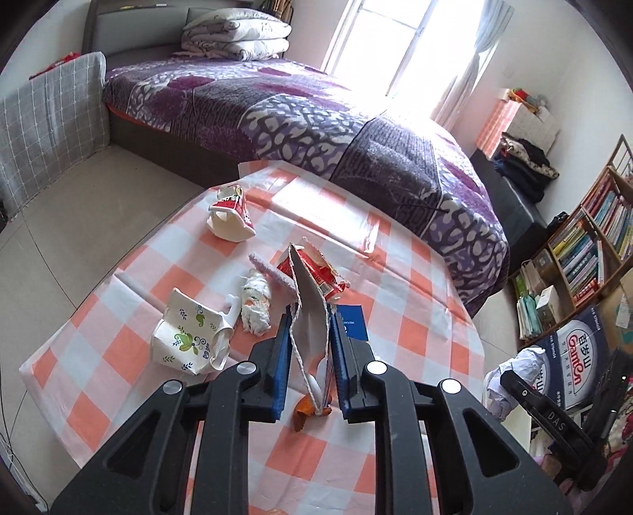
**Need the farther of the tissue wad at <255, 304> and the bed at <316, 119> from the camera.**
the bed

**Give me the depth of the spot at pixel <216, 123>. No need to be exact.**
0.57 metres

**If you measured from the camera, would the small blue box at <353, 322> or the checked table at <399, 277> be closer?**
the small blue box

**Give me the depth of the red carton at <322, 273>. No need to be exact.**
0.33 metres

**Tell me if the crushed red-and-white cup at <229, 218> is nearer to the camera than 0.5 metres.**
yes

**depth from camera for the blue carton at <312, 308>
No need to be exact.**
0.12 metres

